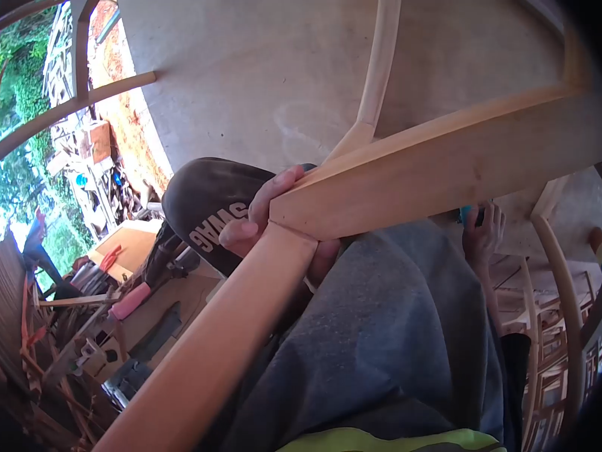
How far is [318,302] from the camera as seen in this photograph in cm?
12.7

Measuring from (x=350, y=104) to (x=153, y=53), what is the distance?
698 millimetres

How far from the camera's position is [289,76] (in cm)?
47.1

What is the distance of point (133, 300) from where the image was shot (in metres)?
0.843

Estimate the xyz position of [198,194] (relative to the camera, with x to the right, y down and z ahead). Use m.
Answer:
(-0.141, -0.044, 0.295)

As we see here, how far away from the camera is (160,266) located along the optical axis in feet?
3.280

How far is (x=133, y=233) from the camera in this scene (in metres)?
2.144

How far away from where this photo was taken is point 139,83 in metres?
0.596

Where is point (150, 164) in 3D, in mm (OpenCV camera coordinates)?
(-1723, -711, 2197)

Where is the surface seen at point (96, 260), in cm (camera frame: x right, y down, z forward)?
(-222.8, 39.9, 178.4)

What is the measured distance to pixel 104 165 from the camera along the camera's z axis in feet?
8.411

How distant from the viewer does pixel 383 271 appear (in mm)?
137

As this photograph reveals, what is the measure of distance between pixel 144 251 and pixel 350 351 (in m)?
2.348

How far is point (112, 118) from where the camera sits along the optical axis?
1.980 metres

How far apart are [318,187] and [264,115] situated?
1.649ft

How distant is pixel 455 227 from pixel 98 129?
361.9 cm
